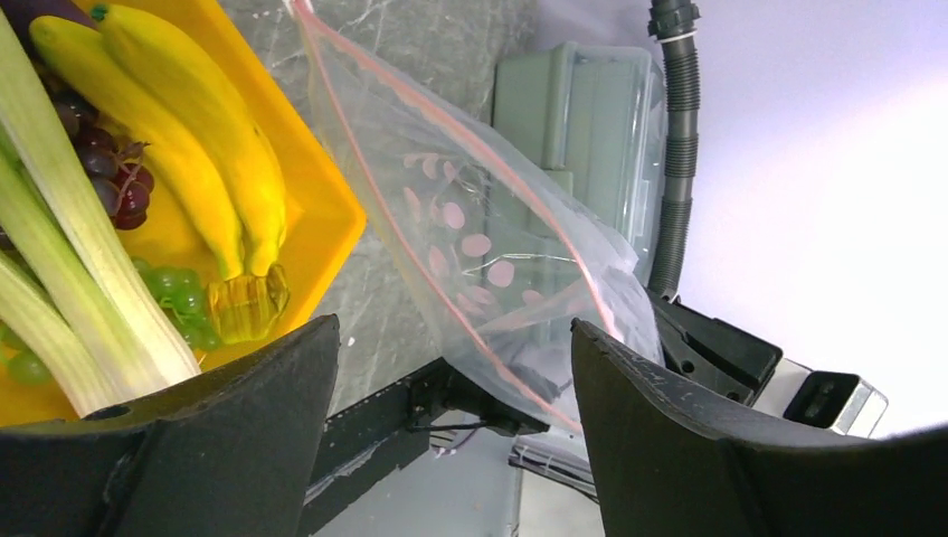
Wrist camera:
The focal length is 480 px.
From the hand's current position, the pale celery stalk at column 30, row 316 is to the left.
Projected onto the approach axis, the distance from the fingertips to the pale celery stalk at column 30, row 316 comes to 1.4 in.
